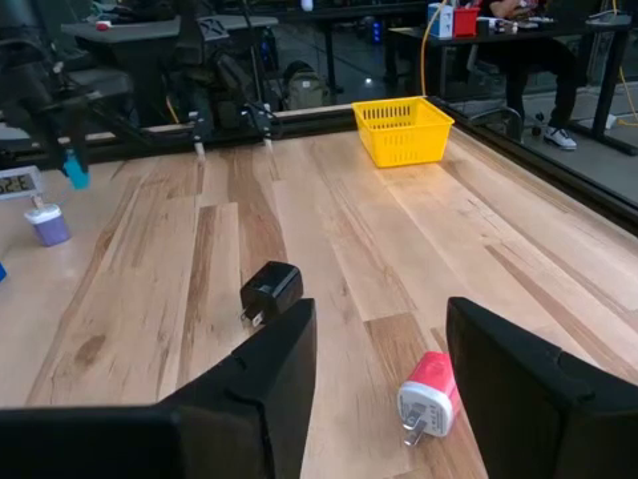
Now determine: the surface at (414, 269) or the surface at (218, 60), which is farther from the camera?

The surface at (218, 60).

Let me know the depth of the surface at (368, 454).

Roughly 228 millimetres.

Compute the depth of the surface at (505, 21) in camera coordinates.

Roughly 2772 millimetres.

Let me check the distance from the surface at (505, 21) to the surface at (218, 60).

Roughly 2801 millimetres.

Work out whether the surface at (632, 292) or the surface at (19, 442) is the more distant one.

The surface at (632, 292).

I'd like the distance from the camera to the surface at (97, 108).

Roughly 510 millimetres.

